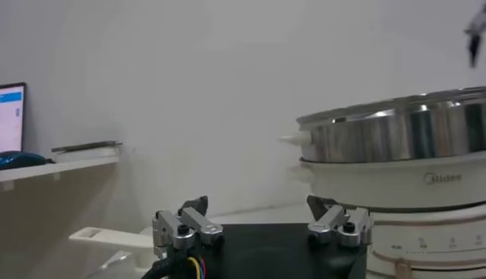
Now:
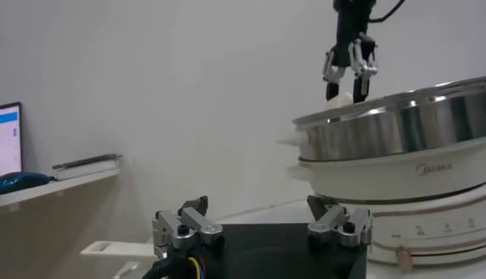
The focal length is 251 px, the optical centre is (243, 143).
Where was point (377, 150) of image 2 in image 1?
[382, 154]
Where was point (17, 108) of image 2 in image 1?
[21, 88]
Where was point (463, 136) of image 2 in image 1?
[476, 147]
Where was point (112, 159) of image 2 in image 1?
[111, 146]
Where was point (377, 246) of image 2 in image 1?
[375, 256]
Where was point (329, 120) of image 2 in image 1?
[334, 121]
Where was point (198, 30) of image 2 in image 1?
[208, 23]
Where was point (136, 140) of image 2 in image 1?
[137, 129]
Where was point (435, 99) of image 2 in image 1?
[448, 105]
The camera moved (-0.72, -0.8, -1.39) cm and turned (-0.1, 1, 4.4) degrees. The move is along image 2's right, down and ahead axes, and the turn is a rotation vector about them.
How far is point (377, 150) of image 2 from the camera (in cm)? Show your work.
Same point in image 1: (382, 154)
Lens distortion: small
Corrected for the turn = (382, 154) rotated by (0.1, -1, -4.4) degrees = (377, 143)
Shift in y = 143 - 150 = -7 px, too small to triangulate
Estimated depth ≈ 32.1 cm
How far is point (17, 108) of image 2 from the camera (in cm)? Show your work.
Same point in image 1: (21, 88)
Lens distortion: small
Corrected for the turn = (21, 88) rotated by (0.1, -1, -4.4) degrees = (9, 104)
Shift in x = 9 - 17 = -8 px, too small to triangulate
Estimated depth ≈ 72.4 cm
